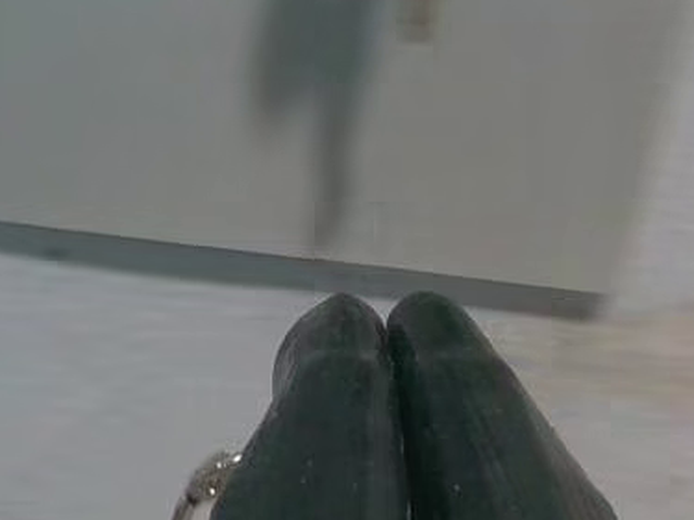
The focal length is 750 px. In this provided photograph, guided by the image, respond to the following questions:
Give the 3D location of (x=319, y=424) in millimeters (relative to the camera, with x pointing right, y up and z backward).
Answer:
(-3, -15, -67)

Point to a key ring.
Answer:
(195, 519)

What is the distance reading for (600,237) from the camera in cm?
18.9

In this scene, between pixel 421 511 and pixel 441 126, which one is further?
pixel 441 126

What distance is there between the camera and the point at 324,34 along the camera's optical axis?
0.175 meters

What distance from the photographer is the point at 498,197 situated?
7.33 inches

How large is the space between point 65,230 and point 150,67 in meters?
0.054

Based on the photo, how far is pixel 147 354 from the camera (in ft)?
0.717

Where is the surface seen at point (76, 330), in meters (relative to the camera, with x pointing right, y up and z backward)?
(-0.081, -0.021, -0.219)

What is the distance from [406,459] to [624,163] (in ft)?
0.440

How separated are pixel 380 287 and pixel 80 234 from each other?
0.277ft

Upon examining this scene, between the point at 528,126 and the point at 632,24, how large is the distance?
0.100ft

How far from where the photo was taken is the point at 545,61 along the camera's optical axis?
172 mm

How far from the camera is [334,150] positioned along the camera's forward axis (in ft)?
0.611

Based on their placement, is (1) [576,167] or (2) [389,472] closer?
(2) [389,472]

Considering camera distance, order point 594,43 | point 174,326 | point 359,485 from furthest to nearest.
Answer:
point 174,326
point 594,43
point 359,485

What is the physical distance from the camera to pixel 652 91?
0.175 m

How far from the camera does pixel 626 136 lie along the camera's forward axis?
0.587ft
